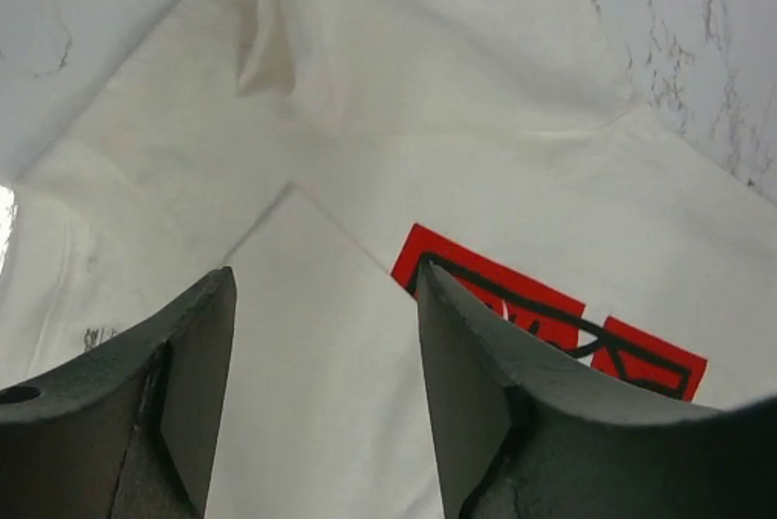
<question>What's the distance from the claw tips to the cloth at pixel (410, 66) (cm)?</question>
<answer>18.2</answer>
